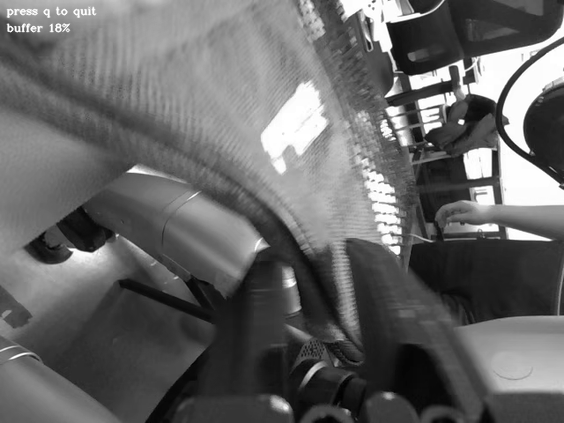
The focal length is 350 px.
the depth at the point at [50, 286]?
~73.7 centimeters
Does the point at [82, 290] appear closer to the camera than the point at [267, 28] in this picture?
no
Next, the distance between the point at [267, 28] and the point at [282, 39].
~0.8 centimeters
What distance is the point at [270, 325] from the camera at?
~6.8 centimeters
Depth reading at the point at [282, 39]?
~12.3 centimeters
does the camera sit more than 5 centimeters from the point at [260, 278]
yes
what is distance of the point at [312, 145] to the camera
~13.0 centimeters
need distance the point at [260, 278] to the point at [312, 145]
~6.9 centimeters
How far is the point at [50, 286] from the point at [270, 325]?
~84.3 centimeters
